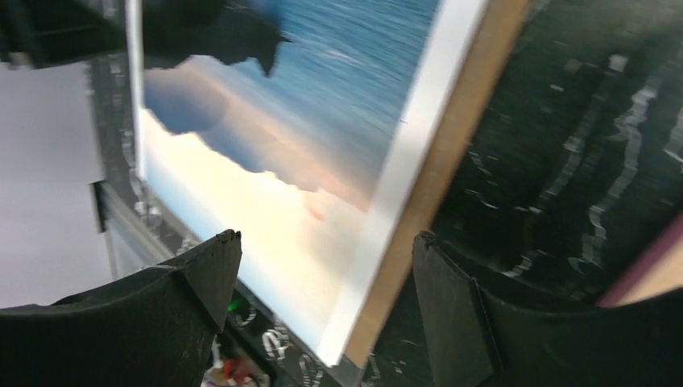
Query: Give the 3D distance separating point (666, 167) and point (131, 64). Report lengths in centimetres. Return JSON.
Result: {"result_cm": 40.1}
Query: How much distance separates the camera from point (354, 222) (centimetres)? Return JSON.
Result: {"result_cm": 20.3}
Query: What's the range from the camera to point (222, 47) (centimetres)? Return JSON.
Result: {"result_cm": 23.6}
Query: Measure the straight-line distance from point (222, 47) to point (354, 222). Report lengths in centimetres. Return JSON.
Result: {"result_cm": 15.0}
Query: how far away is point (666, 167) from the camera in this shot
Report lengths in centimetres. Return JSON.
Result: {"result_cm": 11.4}
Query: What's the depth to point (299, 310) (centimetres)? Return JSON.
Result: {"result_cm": 26.6}
